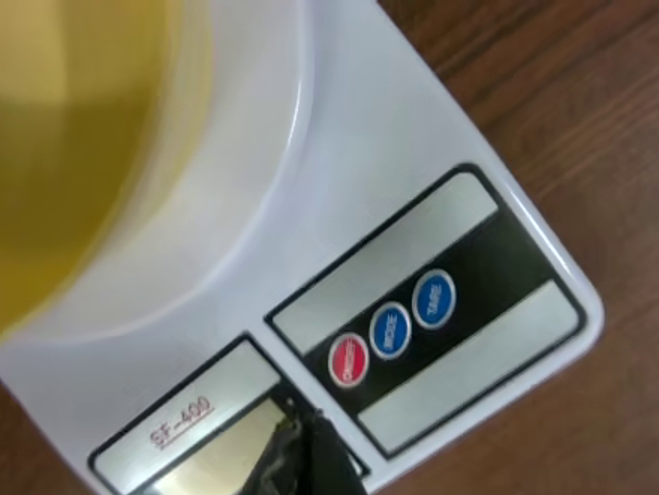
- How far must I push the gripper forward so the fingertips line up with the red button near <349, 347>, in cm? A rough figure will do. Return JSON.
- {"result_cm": 4}
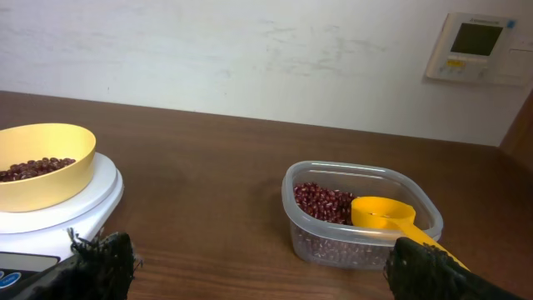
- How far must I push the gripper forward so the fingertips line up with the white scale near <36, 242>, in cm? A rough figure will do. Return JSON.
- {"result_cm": 12}
